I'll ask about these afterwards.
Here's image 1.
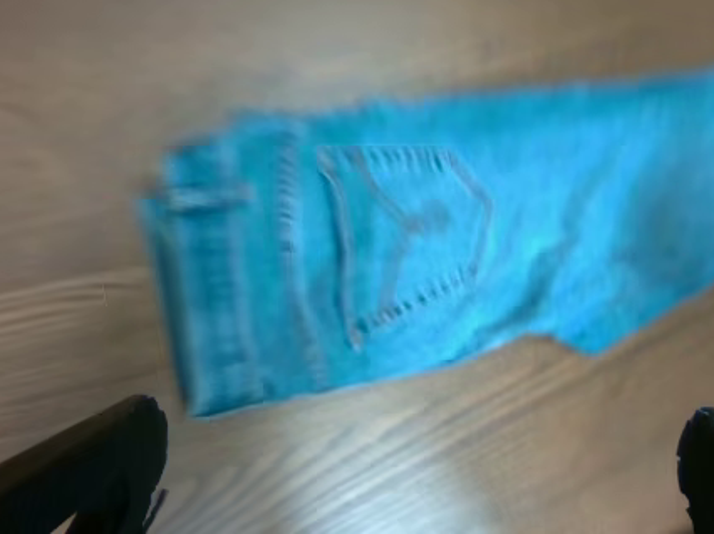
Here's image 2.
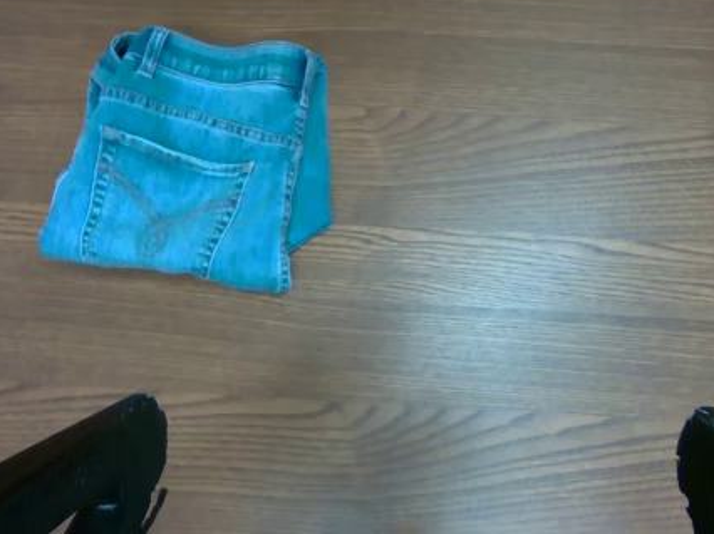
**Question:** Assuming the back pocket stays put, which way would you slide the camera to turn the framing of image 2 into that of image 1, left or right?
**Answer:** left

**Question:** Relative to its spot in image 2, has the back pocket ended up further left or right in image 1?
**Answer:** right

